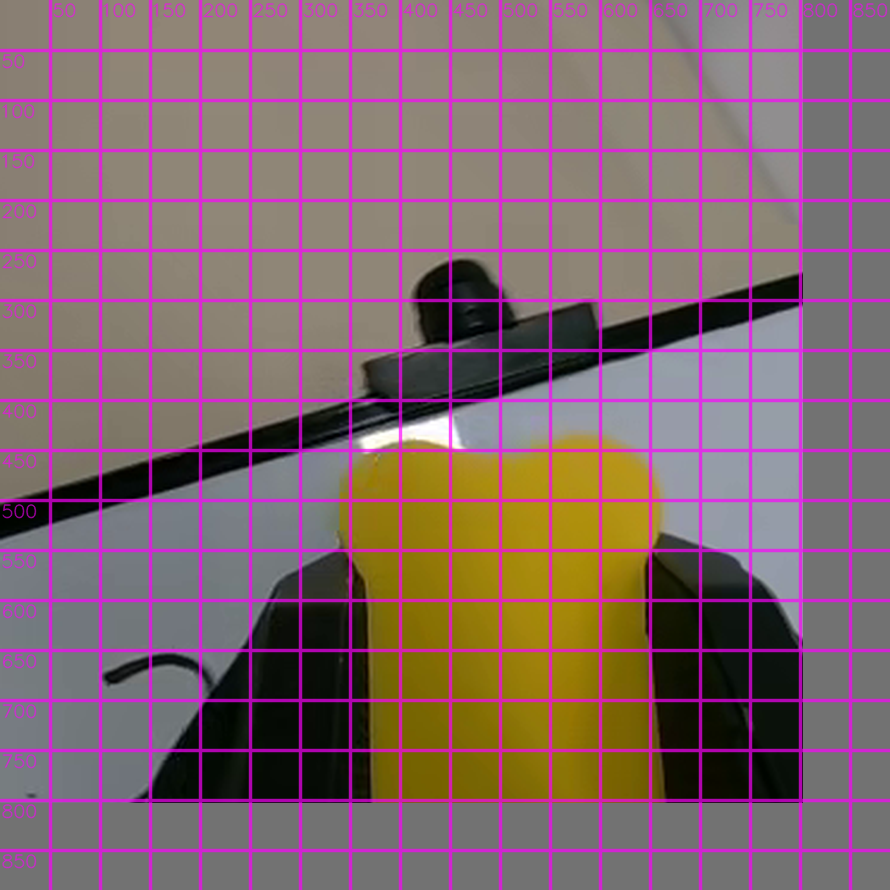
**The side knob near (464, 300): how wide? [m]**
0.012 meters

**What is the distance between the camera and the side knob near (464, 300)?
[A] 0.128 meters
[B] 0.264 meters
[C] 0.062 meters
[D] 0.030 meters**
[A]

